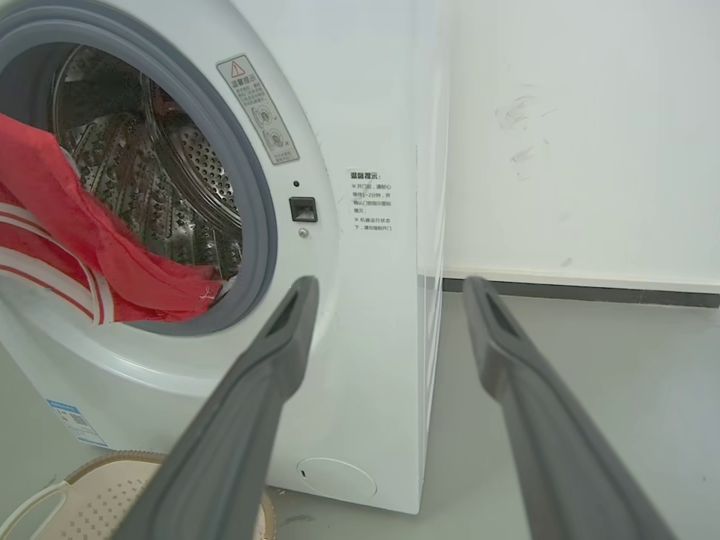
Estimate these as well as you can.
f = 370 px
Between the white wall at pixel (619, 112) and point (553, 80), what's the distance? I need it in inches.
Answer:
6 in
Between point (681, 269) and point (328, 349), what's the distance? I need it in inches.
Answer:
36 in
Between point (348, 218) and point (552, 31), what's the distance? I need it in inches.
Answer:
26 in
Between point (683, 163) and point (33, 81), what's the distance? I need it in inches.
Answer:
42 in
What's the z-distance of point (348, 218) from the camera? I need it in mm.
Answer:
293 mm
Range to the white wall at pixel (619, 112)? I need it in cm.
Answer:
69 cm
